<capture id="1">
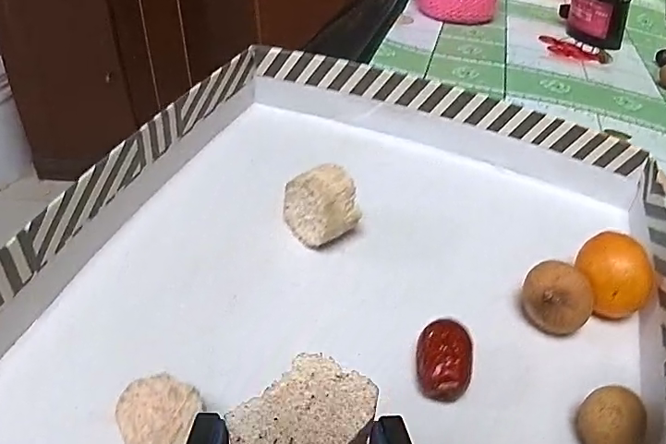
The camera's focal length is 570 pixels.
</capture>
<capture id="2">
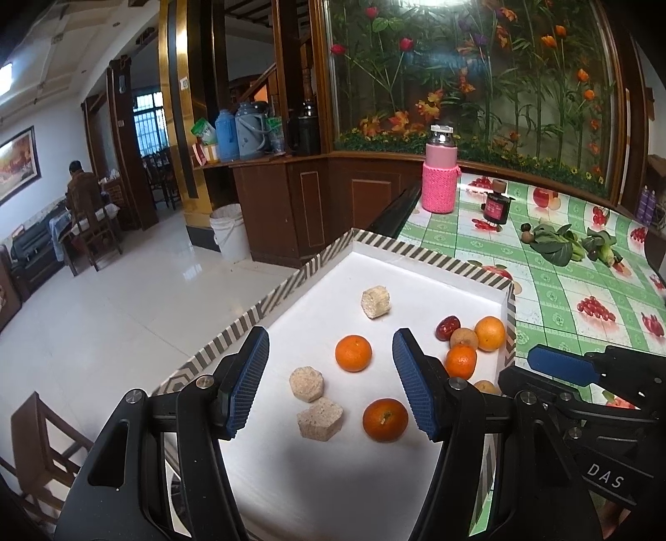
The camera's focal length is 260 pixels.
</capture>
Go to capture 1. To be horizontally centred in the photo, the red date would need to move left.
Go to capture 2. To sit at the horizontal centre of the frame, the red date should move left.
